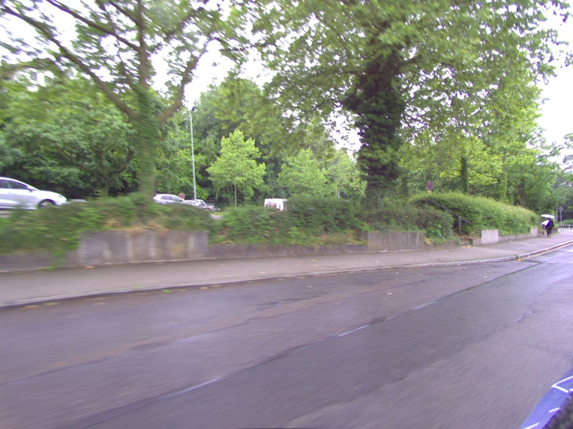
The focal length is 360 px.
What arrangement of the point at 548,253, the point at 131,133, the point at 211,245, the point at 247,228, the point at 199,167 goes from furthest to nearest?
1. the point at 199,167
2. the point at 131,133
3. the point at 548,253
4. the point at 247,228
5. the point at 211,245

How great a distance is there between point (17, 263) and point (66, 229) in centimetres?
109

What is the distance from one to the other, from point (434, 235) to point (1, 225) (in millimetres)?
13890

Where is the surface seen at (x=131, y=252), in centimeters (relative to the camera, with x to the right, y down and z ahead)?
(-369, 87, 836)

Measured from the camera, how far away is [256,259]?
9.52 m

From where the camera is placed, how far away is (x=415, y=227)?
45.3 ft

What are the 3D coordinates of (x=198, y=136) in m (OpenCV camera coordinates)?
(-15.53, -13.30, 62.36)

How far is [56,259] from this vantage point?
739 centimetres

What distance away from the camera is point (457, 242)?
15013 millimetres

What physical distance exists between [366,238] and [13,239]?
9673mm

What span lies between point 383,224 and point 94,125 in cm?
2388

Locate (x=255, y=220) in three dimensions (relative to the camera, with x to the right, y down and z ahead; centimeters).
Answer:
(-92, 18, 1058)

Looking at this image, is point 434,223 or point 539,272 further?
point 434,223

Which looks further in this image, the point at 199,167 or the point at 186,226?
the point at 199,167

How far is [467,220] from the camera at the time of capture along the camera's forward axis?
1709 centimetres

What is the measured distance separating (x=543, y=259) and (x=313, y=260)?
930cm

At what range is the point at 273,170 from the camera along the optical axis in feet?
219

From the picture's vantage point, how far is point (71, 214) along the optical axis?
7949 mm

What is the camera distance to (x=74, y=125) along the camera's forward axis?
26.3 meters

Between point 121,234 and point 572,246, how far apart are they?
21711mm

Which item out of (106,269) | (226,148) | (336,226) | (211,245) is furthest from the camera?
(226,148)

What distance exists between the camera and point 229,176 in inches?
1876
